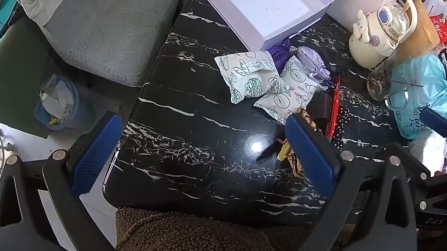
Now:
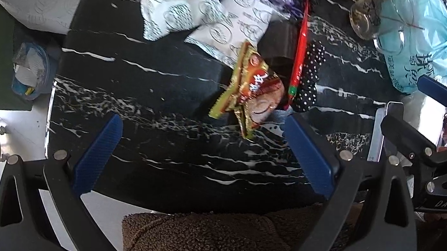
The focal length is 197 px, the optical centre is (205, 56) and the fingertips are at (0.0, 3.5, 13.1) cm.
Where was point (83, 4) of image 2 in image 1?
[161, 62]
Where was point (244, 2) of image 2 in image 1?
[299, 79]
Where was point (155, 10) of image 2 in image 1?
[238, 81]
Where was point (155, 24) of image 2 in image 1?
[238, 91]
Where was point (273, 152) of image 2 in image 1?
[310, 189]
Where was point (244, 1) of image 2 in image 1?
[299, 78]
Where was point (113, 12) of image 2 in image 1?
[192, 75]
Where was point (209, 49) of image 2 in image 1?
[271, 112]
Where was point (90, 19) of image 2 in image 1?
[169, 77]
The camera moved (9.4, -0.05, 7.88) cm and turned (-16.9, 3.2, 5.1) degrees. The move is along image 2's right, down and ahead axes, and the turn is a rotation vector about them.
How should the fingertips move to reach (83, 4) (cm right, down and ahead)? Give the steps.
Match in image 1: (161, 62)
Lens distortion: too large to triangulate
Estimated depth ≈ 25.6 cm
Right of the camera ≈ -19.0 cm
Down from the camera ≈ -8.1 cm
From the fingertips = (right, down, depth) - fingertips = (-19.0, -8.1, 25.6) - (0.0, 3.5, 13.1) = (-19.0, -11.6, 12.5) cm
If I closed now, would that point be between the fingertips? no
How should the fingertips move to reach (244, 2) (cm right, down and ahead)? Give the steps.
Match in image 1: (299, 79)
Lens distortion: too large to triangulate
Estimated depth ≈ 25.6 cm
Right of the camera ≈ 5.4 cm
Down from the camera ≈ -7.2 cm
From the fingertips = (right, down, depth) - fingertips = (5.4, -7.2, 25.6) - (0.0, 3.5, 13.1) = (5.4, -10.7, 12.5) cm
If I closed now, would that point be between the fingertips? no
